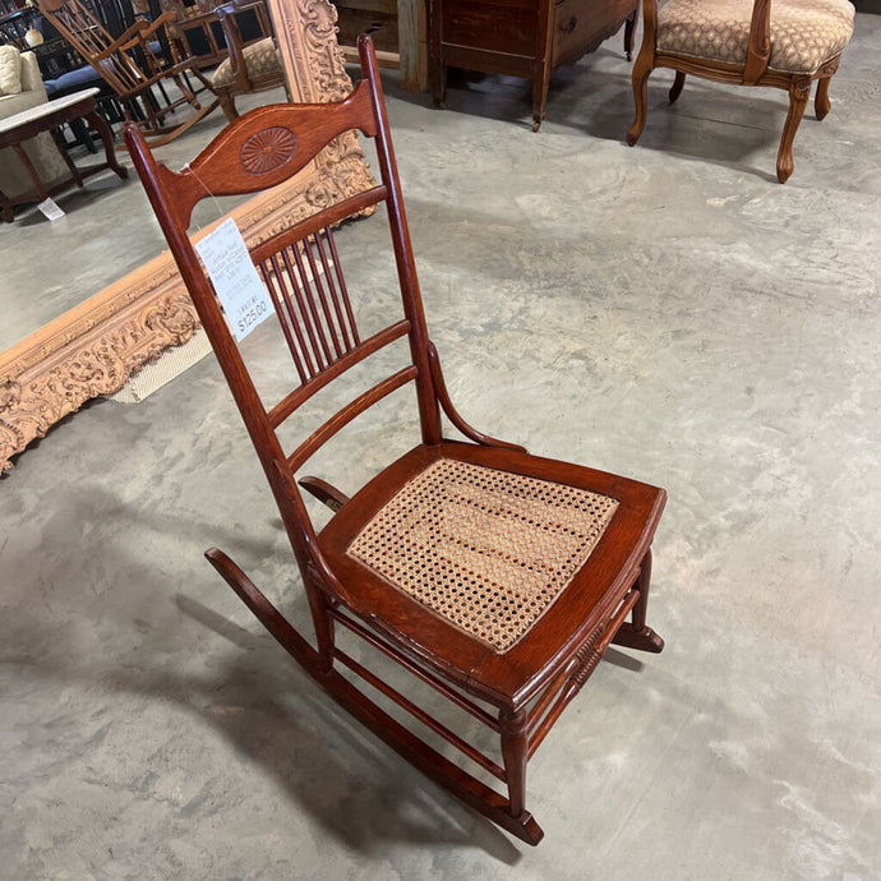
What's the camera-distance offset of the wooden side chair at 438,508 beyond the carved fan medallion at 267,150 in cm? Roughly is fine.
20

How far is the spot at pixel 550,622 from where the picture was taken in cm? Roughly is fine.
111

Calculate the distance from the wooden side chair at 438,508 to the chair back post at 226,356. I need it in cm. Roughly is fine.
37

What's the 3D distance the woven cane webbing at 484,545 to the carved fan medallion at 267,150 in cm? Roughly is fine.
56

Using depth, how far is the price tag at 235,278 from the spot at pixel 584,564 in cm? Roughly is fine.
55

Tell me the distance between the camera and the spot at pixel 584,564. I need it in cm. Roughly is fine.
117

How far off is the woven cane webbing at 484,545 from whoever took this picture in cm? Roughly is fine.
122

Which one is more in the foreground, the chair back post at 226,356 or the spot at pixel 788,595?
chair back post at 226,356

